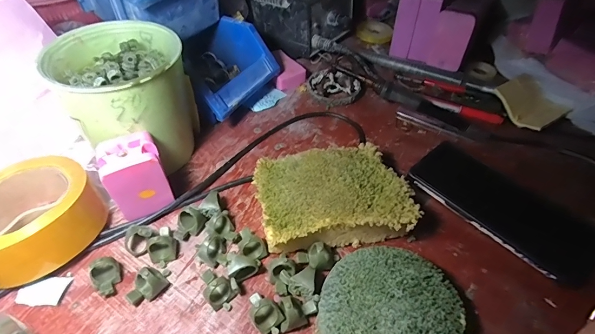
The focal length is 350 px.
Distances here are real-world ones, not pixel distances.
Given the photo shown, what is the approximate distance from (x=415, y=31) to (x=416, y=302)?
38.5 centimetres

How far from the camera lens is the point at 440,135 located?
16.63 inches

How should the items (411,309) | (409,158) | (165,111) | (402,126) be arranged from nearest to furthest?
1. (411,309)
2. (165,111)
3. (409,158)
4. (402,126)

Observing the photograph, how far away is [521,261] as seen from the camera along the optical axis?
12.06 inches

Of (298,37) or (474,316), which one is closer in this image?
(474,316)

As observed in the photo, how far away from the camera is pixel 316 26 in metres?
0.49

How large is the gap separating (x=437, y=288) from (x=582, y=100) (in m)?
0.34

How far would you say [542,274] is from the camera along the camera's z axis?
297 millimetres

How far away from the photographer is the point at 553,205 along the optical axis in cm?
35.5

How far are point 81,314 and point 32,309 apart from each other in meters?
0.04

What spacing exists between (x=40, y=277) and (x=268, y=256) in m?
0.18

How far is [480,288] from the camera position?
11.39 inches

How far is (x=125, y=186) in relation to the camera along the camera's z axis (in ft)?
0.96

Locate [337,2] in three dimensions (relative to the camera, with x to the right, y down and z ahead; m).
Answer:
(0.060, -0.246, 0.527)

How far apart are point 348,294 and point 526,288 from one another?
15.5cm

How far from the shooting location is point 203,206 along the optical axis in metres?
0.32

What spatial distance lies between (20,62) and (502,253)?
48.3 centimetres

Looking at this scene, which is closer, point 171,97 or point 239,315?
point 239,315

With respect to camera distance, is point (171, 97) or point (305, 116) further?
point (305, 116)

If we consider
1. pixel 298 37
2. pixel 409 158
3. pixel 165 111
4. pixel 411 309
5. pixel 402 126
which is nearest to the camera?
pixel 411 309

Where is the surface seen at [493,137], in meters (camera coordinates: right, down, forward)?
(0.232, -0.035, 0.417)

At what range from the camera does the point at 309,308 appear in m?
0.27

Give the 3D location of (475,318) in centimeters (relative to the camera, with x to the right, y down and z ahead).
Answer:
(13.9, 11.8, 27.4)
